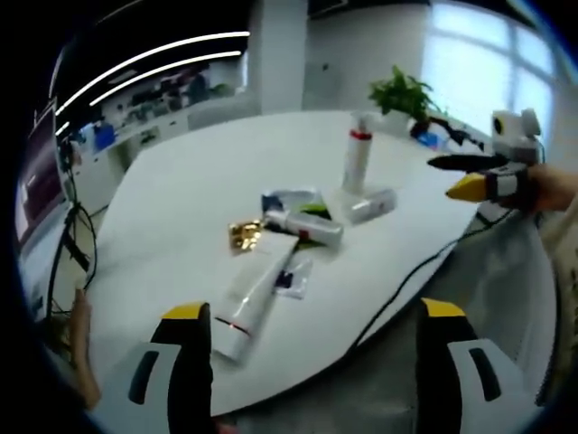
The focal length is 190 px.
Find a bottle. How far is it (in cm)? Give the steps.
Location: (313, 228)
Edges: (300, 238), (306, 214)
Apparent size = √((306 - 300)² + (238 - 214)²) = 25 px
Actual size ≈ 3.8 cm
Distance = focal length × actual size / apparent size = 190 × 3.8 / 25 = 28.9 cm
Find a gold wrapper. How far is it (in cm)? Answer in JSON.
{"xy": [244, 234], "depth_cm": 29.8}
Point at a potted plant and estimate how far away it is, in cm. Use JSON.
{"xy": [402, 99], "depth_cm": 70.4}
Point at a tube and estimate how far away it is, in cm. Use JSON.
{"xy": [239, 311], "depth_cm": 17.9}
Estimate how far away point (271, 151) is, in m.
0.564
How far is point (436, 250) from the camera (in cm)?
28.3
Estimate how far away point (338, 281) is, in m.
0.245
